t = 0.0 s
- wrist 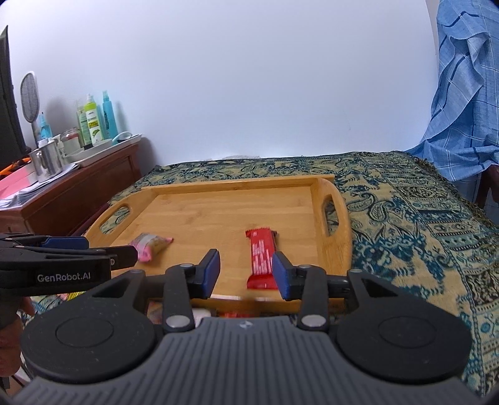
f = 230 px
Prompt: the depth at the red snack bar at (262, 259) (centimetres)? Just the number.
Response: 22.4

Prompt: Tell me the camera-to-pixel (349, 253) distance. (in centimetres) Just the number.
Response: 19.8

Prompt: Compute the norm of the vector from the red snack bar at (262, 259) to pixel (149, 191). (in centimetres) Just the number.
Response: 31.5

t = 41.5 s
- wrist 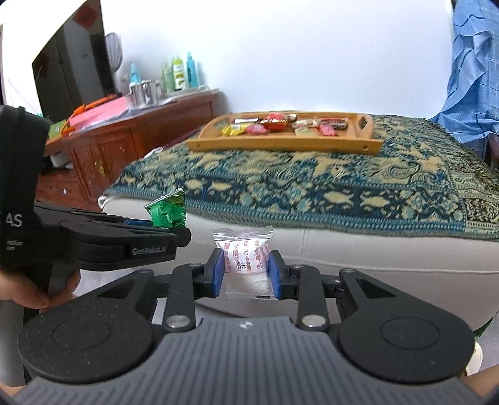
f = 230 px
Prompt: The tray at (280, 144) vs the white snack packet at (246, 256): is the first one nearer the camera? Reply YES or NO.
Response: NO

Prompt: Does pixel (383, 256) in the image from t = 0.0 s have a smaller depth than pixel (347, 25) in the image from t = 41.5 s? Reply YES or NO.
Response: YES

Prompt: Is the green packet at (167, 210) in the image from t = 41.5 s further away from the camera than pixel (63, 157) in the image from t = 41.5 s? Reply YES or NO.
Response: NO

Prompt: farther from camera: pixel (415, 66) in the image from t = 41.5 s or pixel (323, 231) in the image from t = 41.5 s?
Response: pixel (415, 66) in the image from t = 41.5 s

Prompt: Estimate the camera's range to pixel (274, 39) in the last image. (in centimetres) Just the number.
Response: 76.6

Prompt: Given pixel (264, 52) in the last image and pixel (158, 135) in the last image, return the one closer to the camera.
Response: pixel (158, 135) in the last image

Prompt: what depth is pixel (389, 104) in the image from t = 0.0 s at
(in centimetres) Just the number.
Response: 55.6

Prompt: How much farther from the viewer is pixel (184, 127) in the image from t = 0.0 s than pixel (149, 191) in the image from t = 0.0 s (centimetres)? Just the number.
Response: 28.0

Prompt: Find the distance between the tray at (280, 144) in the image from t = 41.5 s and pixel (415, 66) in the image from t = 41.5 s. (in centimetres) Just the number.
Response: 73.6

